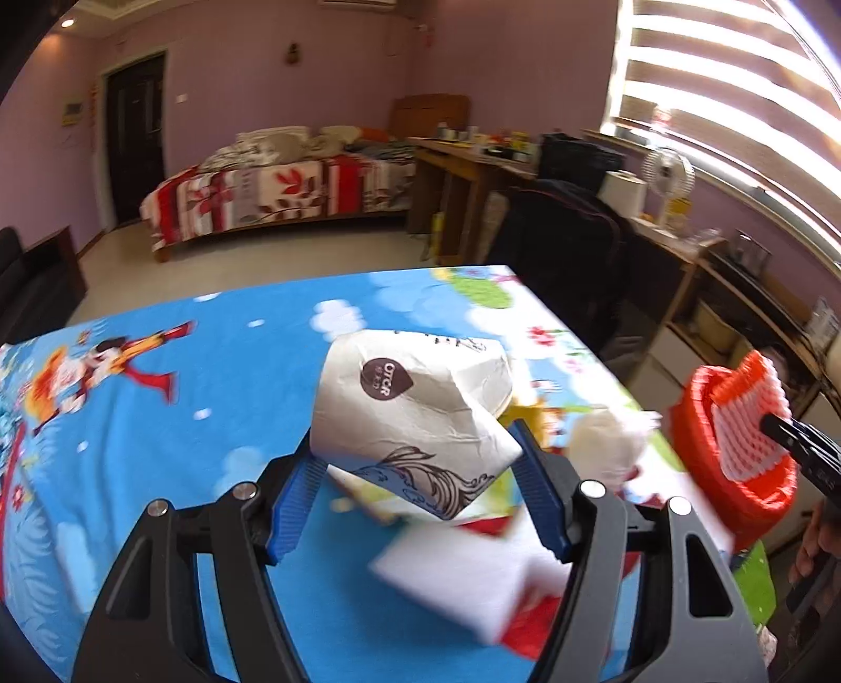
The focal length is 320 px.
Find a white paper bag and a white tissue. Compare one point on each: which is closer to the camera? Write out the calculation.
White paper bag: pixel (407, 411), depth ≈ 9.0 cm
White tissue: pixel (608, 440), depth ≈ 22.3 cm
Depths: 9.0 < 22.3
Answer: white paper bag
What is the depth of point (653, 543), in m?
0.053
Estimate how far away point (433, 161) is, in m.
1.665
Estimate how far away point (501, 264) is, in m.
1.037
